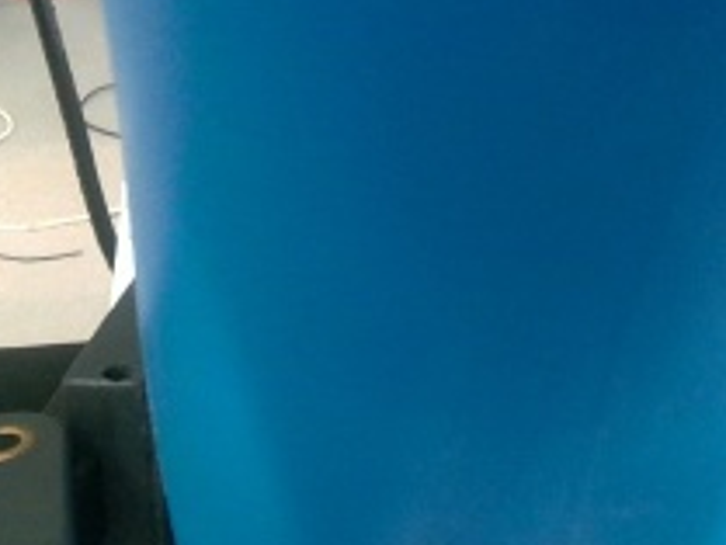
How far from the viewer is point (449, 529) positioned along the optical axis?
5.6cm

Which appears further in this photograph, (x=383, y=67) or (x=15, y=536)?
(x=15, y=536)

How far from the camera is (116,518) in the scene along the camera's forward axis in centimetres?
8.0

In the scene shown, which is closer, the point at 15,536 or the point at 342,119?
the point at 342,119

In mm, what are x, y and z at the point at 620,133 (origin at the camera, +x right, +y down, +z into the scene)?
(14, -7, 41)

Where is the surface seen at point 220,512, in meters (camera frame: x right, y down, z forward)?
(-0.012, 0.020, 0.063)

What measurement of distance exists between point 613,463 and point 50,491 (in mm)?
49

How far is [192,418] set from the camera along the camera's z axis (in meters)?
0.059

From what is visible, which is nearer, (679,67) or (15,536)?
(679,67)

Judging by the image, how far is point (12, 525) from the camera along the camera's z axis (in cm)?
6.3

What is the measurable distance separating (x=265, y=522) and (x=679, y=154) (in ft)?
0.133

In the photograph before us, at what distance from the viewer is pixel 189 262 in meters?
0.051

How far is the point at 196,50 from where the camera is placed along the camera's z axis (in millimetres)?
43

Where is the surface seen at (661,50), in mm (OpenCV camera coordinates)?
(15, -11, 39)

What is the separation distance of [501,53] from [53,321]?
148.4cm

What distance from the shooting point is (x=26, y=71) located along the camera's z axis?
2.307 meters

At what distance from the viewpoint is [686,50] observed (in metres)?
0.039

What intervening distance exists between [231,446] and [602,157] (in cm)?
3.4

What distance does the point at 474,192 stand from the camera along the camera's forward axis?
0.043 m

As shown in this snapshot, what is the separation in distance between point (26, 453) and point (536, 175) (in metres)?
0.057
